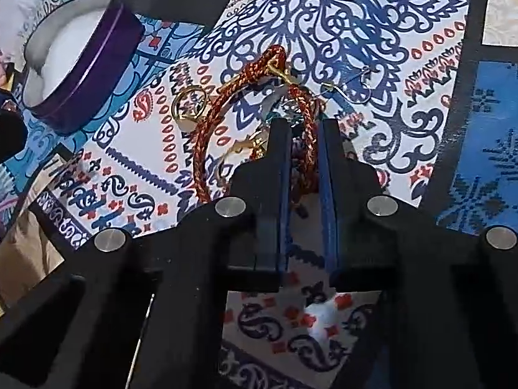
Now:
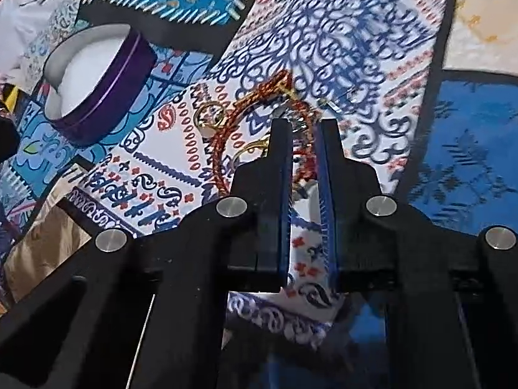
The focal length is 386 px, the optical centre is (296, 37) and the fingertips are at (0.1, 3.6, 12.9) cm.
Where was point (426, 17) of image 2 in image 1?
out of view
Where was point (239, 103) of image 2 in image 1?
[224, 88]
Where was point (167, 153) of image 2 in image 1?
[141, 150]
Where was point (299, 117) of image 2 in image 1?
[297, 107]
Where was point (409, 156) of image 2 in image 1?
[437, 163]
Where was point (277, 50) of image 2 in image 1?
[271, 21]
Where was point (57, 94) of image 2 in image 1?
[39, 76]
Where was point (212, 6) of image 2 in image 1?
out of view
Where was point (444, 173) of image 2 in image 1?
[485, 191]
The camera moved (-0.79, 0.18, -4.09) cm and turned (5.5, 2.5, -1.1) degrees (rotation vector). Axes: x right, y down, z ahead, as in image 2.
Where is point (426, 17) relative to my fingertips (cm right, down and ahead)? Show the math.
In image 1: out of view, so can't triangulate
Estimated depth ~ 20.4 cm
Right of the camera ~ 7.2 cm
Down from the camera ~ -1.1 cm
From the fingertips = (right, down, depth) - fingertips = (7.2, -1.1, 20.4) - (0.1, 3.6, 12.9) = (7.1, -4.7, 7.5) cm
Between the fingers? no
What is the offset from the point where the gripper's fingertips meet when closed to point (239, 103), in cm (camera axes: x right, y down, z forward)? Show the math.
In image 1: (224, 88)
Lens distortion: small
Without the rotation = (224, 88) rotated by (-5.5, -2.5, 1.1) degrees = (204, 125)
Disparity in x = 204 - 239 = -35 px
Pixels from centre = 204 - 296 = -92 px
Depth = (focal length * move right - pixels from centre * move ahead) / disparity = (386 * (-0.79) - (-92) * (-4.09)) / (-35) = (-304.94 - 376.28) / (-35) = -681.22 / (-35) = 19.5 cm
Right of the camera = (x - centre x) * depth / focal length = (239 - 296) * 19.5 / 386 = -2.9 cm
Down from the camera = (y - centre y) * depth / focal length = (103 - 37) * 19.5 / 386 = 3.3 cm
From the fingertips = (right, down, depth) - fingertips = (-2.9, 3.3, 19.5) - (0.1, 3.6, 12.9) = (-3.0, -0.3, 6.6) cm
Between the fingers? no
